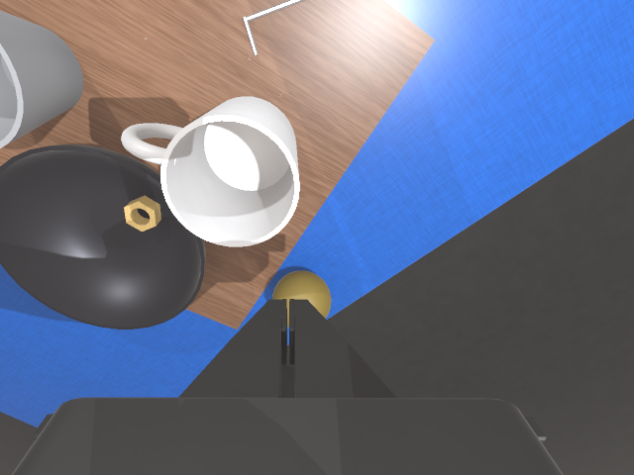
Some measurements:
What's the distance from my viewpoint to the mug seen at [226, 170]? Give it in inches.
around 10.2 inches
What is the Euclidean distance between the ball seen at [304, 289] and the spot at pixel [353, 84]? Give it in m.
around 0.170 meters
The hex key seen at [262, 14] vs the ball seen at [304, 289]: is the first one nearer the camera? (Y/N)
Y
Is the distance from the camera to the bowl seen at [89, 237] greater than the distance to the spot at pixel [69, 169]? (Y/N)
Y
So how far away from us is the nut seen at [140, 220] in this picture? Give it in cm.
around 26.7 centimeters
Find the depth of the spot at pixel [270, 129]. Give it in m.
around 0.165 meters
